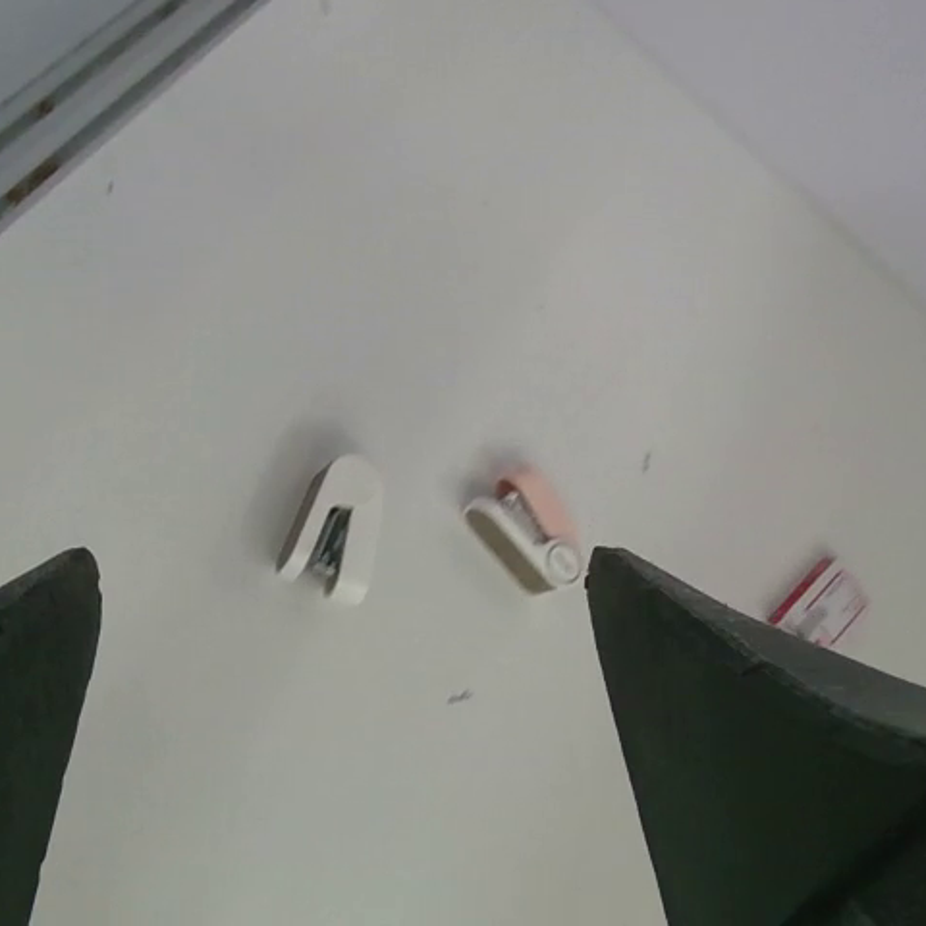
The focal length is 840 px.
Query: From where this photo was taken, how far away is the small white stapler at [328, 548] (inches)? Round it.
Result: 15 in.
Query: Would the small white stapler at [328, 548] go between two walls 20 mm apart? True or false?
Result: False.
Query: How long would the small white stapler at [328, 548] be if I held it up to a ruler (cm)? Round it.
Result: 6 cm.
